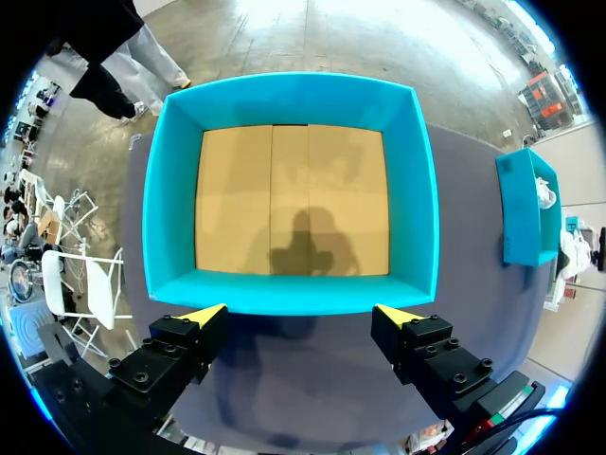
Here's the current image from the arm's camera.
distance camera point <277, 319>
Options: 13.4 inches | 3.3 inches | 6.6 inches
13.4 inches

Based on this photo, what's the distance between point <267, 279> and point <169, 288>?
Options: 1.1 inches | 3.4 inches | 6.0 inches | 2.0 inches
6.0 inches

Tell me if point <312, 239> is beyond 5.6 inches from the camera.
Options: No | Yes
Yes

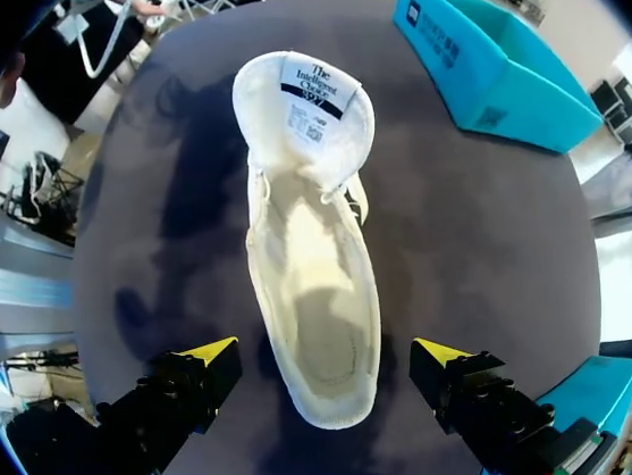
distance camera point <141, 182>
Options: 20.8 inches | 10.8 inches
10.8 inches

Based on this photo, what's the distance between point <469, 226> and point <237, 436>?
Options: 6.9 inches | 3.3 inches | 29.9 inches | 14.3 inches
14.3 inches

Tell me if point <193, 358> is beyond 4 inches from the camera.
Options: No | Yes
No

